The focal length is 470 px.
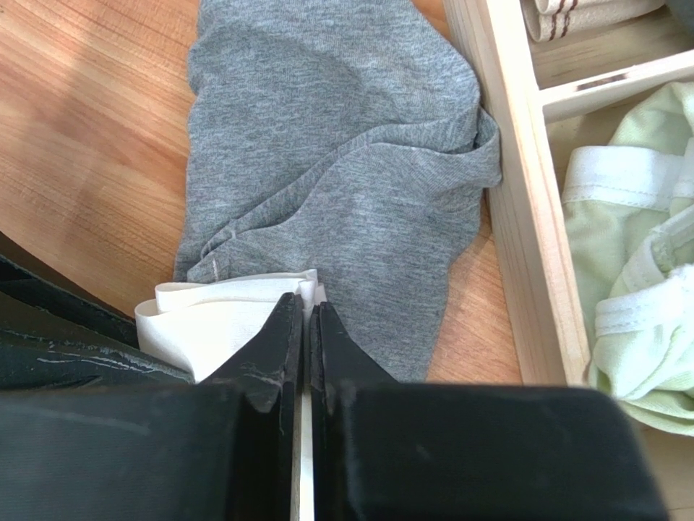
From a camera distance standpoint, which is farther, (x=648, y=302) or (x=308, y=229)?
(x=308, y=229)

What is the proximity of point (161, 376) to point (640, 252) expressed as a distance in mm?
138

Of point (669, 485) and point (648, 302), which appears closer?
point (648, 302)

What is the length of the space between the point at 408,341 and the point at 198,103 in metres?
0.104

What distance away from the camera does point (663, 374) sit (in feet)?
0.351

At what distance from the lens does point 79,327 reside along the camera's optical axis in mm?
124

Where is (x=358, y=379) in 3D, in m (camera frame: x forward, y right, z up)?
(0.086, 0.002, -0.022)

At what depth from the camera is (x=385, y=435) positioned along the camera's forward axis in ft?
0.107

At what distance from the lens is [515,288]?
0.146 m

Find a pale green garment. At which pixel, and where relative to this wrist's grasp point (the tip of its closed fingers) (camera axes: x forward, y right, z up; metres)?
(680, 216), offset (-0.030, 0.093, 0.027)

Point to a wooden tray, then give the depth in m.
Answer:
(513, 239), 0.135 m

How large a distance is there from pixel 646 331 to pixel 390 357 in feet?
0.246

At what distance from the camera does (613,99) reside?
128 mm

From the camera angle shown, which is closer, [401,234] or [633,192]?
[633,192]

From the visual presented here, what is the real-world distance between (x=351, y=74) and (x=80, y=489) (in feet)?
0.461

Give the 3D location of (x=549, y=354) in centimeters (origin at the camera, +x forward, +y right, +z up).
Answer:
(12.5, 5.2, -2.4)

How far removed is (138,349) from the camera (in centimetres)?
15.3

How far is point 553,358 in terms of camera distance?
0.402 feet

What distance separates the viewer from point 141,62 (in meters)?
0.160
